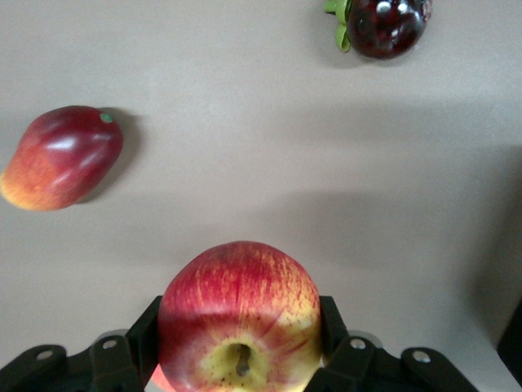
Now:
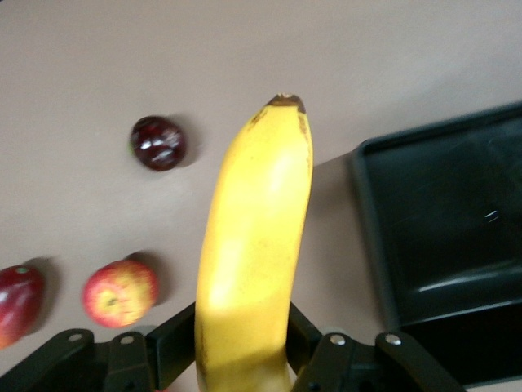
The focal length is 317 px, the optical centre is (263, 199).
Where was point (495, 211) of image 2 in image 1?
out of view
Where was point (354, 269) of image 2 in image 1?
[510, 280]
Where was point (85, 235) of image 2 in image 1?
[197, 104]
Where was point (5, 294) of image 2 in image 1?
[73, 141]
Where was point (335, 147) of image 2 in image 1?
out of view
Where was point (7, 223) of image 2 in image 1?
[92, 42]
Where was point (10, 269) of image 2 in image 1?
[89, 109]
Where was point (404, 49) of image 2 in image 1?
out of view
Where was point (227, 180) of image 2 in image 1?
out of view
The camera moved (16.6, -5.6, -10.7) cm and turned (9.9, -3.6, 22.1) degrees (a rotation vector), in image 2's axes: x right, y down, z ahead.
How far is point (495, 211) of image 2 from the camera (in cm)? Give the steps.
Same point in image 1: out of view, so can't triangulate
Estimated depth ~ 36.3 cm
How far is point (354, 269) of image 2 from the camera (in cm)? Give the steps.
Same point in image 1: (510, 280)
Lens distortion: small
Without the rotation = (510, 280) rotated by (-9.9, 3.6, -22.1) degrees = (578, 231)
Disparity in x = 578 - 354 = 224 px
Pixels from centre = 578 - 263 = 315 px
Depth = (focal length * move right - pixels from centre * move ahead) / disparity = (317 * 16.6 - 315 * (-10.7)) / 224 = (5262.2 - (-3370.5)) / 224 = 8632.7 / 224 = 38.5 cm
